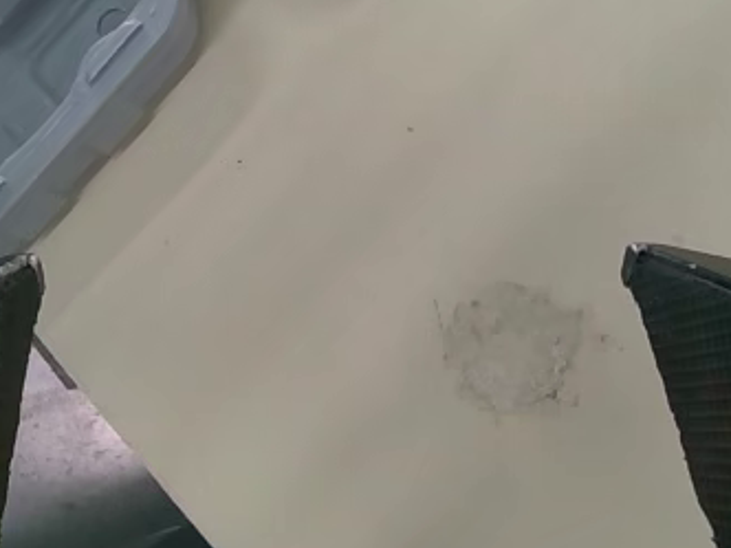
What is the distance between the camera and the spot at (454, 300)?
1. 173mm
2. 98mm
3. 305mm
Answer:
1. 173mm
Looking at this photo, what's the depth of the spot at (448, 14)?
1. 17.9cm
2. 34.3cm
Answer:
1. 17.9cm
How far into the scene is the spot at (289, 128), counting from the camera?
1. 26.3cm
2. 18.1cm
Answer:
2. 18.1cm
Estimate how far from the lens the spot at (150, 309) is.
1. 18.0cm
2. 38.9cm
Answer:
1. 18.0cm
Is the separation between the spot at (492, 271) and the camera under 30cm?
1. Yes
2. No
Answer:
1. Yes
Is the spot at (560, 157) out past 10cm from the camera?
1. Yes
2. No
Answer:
1. Yes
